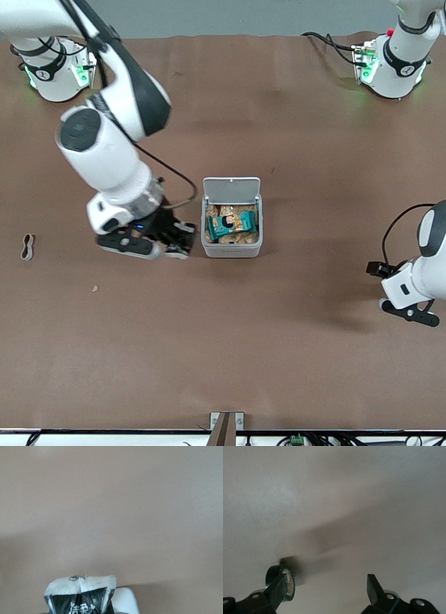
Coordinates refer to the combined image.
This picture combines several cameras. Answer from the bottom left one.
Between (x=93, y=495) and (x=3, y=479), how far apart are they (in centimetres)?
23.1

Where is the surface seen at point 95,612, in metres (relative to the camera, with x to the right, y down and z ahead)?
(-0.009, 0.046, 0.111)

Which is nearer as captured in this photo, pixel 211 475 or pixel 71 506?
pixel 211 475

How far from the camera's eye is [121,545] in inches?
14.92

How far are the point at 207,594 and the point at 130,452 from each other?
0.283 meters

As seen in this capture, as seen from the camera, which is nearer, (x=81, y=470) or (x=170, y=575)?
(x=170, y=575)

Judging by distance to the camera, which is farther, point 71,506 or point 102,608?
point 71,506

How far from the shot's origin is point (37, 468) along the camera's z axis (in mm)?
427

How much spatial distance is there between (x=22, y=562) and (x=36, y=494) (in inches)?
6.23

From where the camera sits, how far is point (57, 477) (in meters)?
0.414

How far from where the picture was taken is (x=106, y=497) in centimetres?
38.6

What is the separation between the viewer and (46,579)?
422mm

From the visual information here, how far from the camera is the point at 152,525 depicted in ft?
1.195

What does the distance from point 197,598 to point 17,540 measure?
1.260ft

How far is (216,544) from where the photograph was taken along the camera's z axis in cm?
33.8

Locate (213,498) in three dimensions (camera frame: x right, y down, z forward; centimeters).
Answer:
(16.7, -5.2, 33.9)

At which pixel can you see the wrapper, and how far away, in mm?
(81, 605), 110 mm

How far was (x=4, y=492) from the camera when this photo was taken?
450 millimetres
